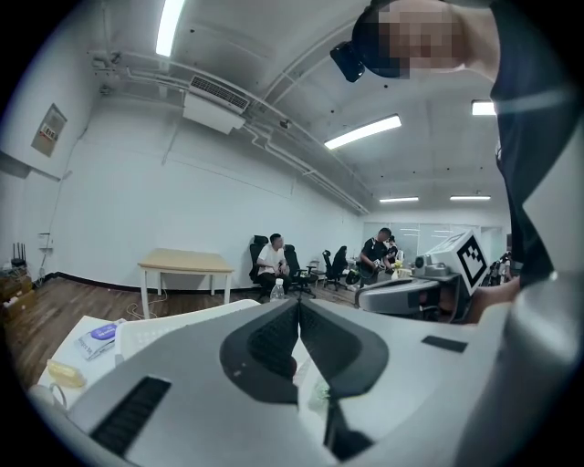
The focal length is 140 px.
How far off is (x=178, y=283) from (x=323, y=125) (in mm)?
4079

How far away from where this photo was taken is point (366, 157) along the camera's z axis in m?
3.291

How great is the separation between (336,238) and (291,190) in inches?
94.38

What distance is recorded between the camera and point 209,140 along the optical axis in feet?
6.505

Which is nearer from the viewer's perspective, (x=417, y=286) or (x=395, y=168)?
(x=417, y=286)

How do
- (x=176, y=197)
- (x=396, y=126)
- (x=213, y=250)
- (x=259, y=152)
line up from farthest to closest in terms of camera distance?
(x=259, y=152), (x=213, y=250), (x=176, y=197), (x=396, y=126)

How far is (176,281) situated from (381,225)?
6.382m

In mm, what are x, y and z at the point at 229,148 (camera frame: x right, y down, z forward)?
(-1250, -1615, 2250)

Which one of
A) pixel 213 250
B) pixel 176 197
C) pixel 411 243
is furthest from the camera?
pixel 411 243

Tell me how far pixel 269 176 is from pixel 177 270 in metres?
2.476

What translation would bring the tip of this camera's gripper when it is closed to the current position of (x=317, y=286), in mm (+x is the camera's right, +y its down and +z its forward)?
(590, 1417, 3437)

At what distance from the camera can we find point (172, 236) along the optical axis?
1739mm

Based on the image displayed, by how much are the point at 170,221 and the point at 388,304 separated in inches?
102.20

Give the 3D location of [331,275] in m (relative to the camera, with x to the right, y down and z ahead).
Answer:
(1.045, 1.213, 3.755)

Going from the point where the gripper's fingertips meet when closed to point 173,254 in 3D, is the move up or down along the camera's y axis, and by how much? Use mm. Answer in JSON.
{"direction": "down", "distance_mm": 239}

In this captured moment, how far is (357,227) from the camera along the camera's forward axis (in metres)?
5.785

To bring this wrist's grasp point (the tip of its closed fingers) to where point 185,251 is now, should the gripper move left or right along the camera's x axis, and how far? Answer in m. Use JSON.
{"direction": "left", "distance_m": 1.725}

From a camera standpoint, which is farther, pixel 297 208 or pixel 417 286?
pixel 297 208

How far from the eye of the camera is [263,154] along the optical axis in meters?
2.733

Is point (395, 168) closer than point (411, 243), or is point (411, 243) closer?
point (395, 168)

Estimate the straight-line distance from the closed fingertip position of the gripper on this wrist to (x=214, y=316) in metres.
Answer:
0.328

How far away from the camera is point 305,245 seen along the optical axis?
3.639m

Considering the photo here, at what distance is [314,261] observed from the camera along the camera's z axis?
390.0cm

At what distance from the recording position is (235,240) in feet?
8.051

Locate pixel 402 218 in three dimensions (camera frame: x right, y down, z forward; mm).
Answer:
(4120, -538, 4470)

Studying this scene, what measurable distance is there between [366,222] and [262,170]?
4725 mm

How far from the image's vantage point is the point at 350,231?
5.404 metres
